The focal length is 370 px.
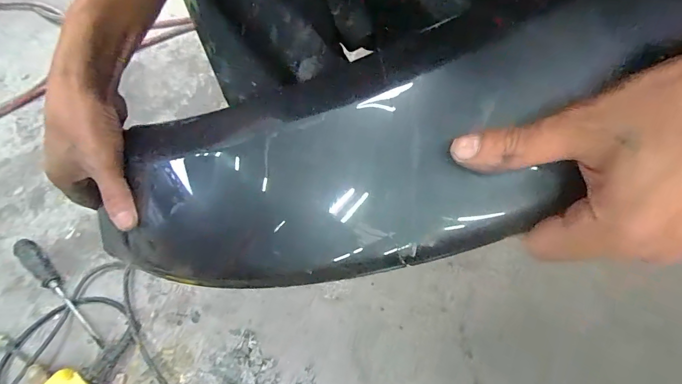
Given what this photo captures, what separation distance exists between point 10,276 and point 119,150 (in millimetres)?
417

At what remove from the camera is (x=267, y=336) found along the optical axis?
497 millimetres

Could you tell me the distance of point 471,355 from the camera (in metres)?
0.482

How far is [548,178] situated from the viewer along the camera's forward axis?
20.1 centimetres

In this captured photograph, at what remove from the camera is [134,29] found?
334mm

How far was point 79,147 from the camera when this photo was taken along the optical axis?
30.6 centimetres

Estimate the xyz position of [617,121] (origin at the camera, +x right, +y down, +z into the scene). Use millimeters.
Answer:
(112, -29, 151)

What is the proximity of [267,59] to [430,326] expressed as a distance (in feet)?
1.283

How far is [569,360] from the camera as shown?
18.42 inches

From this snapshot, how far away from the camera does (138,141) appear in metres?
0.326

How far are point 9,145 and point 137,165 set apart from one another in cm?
57.6

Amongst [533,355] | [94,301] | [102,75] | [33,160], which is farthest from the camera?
[33,160]

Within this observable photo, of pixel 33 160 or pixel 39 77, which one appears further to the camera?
pixel 39 77

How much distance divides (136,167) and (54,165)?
69 millimetres

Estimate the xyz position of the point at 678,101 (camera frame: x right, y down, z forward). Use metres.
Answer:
(0.125, -0.034, 0.139)

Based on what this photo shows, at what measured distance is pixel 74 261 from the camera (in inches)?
21.96

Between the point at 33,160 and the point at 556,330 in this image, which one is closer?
the point at 556,330

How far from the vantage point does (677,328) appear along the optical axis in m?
0.480

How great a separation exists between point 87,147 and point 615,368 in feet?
2.049

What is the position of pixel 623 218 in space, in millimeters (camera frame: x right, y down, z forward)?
(115, 11, 153)

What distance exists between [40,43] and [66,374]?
2.512 ft

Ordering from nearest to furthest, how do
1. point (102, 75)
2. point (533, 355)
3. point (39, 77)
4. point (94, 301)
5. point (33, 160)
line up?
point (102, 75) → point (533, 355) → point (94, 301) → point (33, 160) → point (39, 77)
